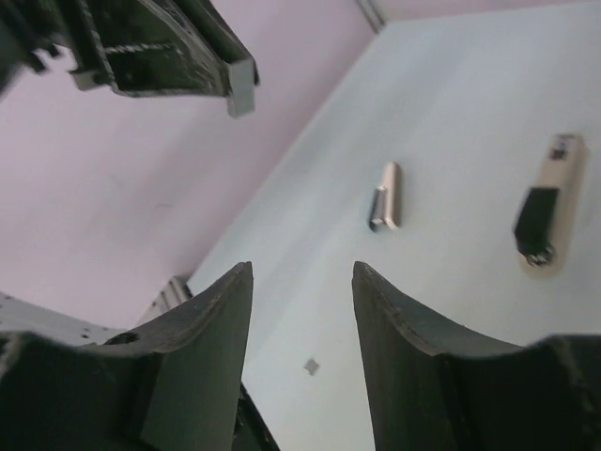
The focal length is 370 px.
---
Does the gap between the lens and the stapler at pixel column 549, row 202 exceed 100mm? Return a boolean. true
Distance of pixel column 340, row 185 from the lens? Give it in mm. 607mm
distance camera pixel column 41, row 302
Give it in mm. 687mm
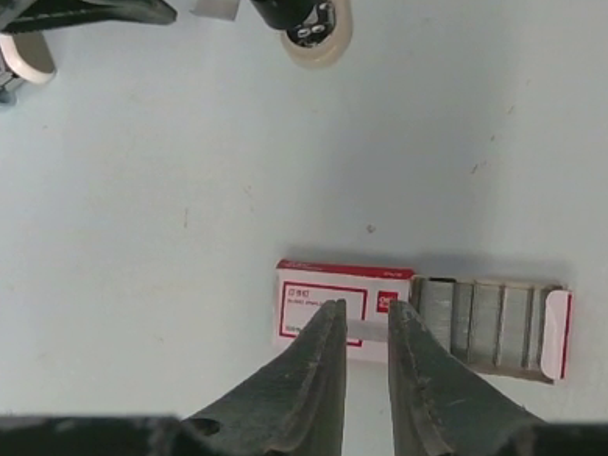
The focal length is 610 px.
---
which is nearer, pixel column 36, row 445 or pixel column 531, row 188 pixel column 36, row 445
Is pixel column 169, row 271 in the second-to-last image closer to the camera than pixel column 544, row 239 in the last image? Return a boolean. false
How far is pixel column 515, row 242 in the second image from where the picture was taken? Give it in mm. 262mm
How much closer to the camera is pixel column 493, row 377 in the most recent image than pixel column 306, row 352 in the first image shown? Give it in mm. 219mm
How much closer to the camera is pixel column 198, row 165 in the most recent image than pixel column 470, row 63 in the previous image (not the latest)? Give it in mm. 224mm
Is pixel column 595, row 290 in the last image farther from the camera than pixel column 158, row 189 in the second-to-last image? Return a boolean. false
